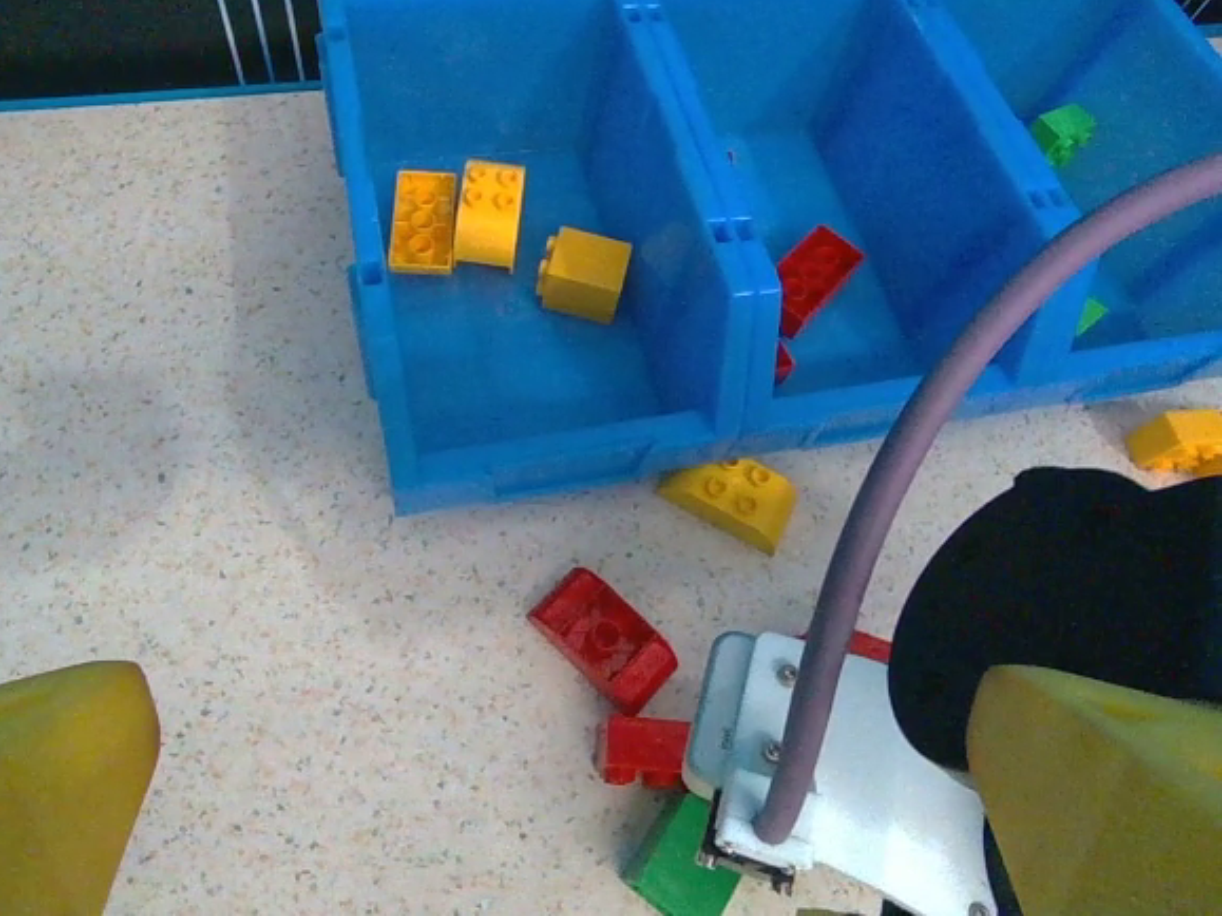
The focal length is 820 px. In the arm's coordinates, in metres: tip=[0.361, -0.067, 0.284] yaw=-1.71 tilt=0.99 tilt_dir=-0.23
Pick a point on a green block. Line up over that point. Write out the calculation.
Green block: pixel (665, 874)
Spot straight below the gripper: (471, 824)
Offset right in the picture: about 0.071 m
Offset up in the picture: about -0.016 m
Picture right, in the arm's axes = (cos(yaw), sin(yaw)) = (cos(-1.71), sin(-1.71)) = (-0.139, -0.990)
Picture up, in the arm's axes = (-sin(yaw), cos(yaw)) = (0.990, -0.139)
Move = offset right * picture right + offset up * picture up = 0.071 * (-0.139, -0.990) + (-0.016) * (0.990, -0.139) = (-0.026, -0.068) m
New position = tip + move = (0.361, -0.067) + (-0.026, -0.068) = (0.335, -0.135) m
Distance to move = sqrt((-0.026)^2 + (-0.068)^2) = 0.073 m
Already lined up (within 0.02 m)? 0.073 >= 0.02, so no
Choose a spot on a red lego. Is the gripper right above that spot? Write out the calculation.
Red lego: pixel (596, 630)
Spot straight below the gripper: (471, 824)
Offset right in the picture: about 0.048 m
Offset up in the picture: about 0.075 m
Picture right, in the arm's axes = (cos(yaw), sin(yaw)) = (cos(-1.71), sin(-1.71)) = (-0.139, -0.990)
Picture up, in the arm's axes = (-sin(yaw), cos(yaw)) = (0.990, -0.139)
Move = offset right * picture right + offset up * picture up = 0.048 * (-0.139, -0.990) + 0.075 * (0.990, -0.139) = (0.068, -0.058) m
New position = tip + move = (0.361, -0.067) + (0.068, -0.058) = (0.429, -0.125) m
Distance to move = sqrt(0.068^2 + (-0.058)^2) = 0.089 m
Lined up (within 0.02 m)? 0.089 >= 0.02, so no
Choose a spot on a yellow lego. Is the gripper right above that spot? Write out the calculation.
Yellow lego: pixel (746, 499)
Spot straight below the gripper: (471, 824)
Offset right in the picture: about 0.120 m
Offset up in the picture: about 0.138 m
Picture right, in the arm's axes = (cos(yaw), sin(yaw)) = (cos(-1.71), sin(-1.71)) = (-0.139, -0.990)
Picture up, in the arm's axes = (-sin(yaw), cos(yaw)) = (0.990, -0.139)
Move = offset right * picture right + offset up * picture up = 0.120 * (-0.139, -0.990) + 0.138 * (0.990, -0.139) = (0.120, -0.138) m
New position = tip + move = (0.361, -0.067) + (0.120, -0.138) = (0.481, -0.205) m
Distance to move = sqrt(0.120^2 + (-0.138)^2) = 0.183 m
Lined up (within 0.02 m)? 0.183 >= 0.02, so no
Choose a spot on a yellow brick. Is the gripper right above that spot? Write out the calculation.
Yellow brick: pixel (492, 186)
Spot straight below the gripper: (471, 824)
Offset right in the picture: about -0.007 m (measured parallel to the ground, though from here the point appears right of the landing spot)
Offset up in the picture: about 0.296 m
Picture right, in the arm's axes = (cos(yaw), sin(yaw)) = (cos(-1.71), sin(-1.71)) = (-0.139, -0.990)
Picture up, in the arm's axes = (-sin(yaw), cos(yaw)) = (0.990, -0.139)
Move = offset right * picture right + offset up * picture up = -0.007 * (-0.139, -0.990) + 0.296 * (0.990, -0.139) = (0.294, -0.034) m
New position = tip + move = (0.361, -0.067) + (0.294, -0.034) = (0.655, -0.101) m
Distance to move = sqrt(0.294^2 + (-0.034)^2) = 0.296 m
Lined up (within 0.02 m)? 0.296 >= 0.02, so no
